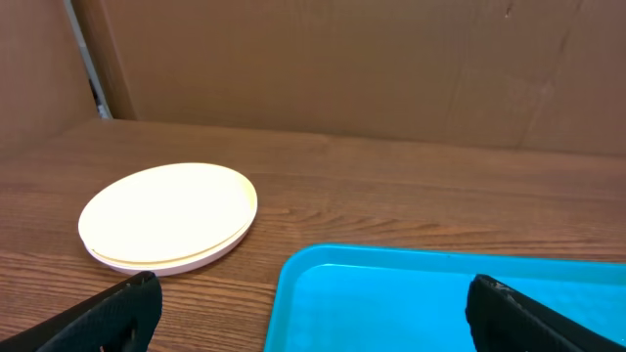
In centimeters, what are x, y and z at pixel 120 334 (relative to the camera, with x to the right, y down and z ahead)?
(-4.8, 3.9, 7.8)

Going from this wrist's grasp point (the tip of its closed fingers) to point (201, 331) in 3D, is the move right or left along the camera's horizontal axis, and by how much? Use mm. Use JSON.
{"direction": "left", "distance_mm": 91}

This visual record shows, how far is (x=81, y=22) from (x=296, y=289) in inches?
26.36

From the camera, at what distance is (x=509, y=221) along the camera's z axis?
0.40 m

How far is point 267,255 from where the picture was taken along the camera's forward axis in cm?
33.1

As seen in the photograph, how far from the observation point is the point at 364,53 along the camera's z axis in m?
0.54

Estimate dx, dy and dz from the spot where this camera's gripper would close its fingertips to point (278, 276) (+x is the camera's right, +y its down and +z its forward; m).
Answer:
(-0.035, 0.062, 0.213)

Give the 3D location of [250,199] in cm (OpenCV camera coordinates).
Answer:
(-7.6, 2.7, 37.6)

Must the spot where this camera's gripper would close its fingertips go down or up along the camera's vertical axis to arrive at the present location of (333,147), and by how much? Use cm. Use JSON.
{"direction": "up", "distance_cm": 8.7}

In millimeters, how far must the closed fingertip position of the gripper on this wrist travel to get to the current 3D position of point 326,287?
212

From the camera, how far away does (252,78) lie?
0.60 m

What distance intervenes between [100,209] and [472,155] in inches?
21.90

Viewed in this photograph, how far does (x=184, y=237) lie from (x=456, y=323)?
0.918 ft

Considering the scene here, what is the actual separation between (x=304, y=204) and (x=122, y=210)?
21.5 centimetres

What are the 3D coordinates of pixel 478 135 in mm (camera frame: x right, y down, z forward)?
(302, -77, 584)

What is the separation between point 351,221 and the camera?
1.260ft

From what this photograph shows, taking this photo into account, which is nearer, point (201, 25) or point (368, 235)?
point (368, 235)

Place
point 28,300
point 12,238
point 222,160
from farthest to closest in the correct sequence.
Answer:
point 222,160
point 12,238
point 28,300

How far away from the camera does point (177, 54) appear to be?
0.60m

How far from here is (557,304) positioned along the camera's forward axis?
0.943 ft

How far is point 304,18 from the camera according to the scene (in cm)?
52.5

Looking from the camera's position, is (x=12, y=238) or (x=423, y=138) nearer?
(x=12, y=238)

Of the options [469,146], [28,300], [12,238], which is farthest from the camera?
[469,146]

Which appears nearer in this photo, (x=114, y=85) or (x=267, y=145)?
(x=267, y=145)

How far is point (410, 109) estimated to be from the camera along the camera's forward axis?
0.58 metres

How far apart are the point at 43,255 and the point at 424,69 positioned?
571mm

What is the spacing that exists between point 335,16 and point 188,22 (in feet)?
0.88
